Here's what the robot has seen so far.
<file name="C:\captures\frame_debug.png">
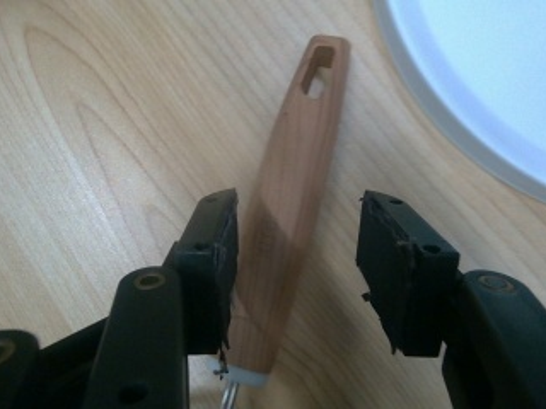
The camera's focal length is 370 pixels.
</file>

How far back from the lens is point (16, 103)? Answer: 141 mm
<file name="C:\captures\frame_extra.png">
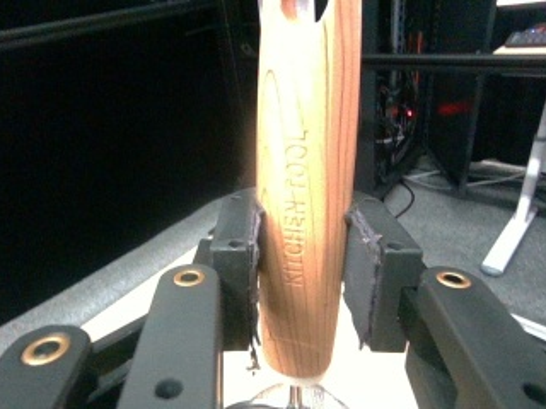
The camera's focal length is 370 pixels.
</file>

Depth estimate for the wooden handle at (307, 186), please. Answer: 90 mm
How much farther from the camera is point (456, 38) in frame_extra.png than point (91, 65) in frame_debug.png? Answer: 1253 mm
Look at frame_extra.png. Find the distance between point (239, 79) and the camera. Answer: 1215 mm
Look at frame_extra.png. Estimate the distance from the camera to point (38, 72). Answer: 947 mm
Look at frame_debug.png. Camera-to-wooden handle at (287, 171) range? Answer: 122 mm
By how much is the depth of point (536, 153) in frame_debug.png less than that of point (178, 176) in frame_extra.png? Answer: 1254 mm
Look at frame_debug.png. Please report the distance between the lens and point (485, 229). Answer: 142 mm
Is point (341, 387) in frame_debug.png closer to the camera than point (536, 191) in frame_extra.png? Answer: yes
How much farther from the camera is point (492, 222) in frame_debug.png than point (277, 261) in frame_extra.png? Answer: 44 mm
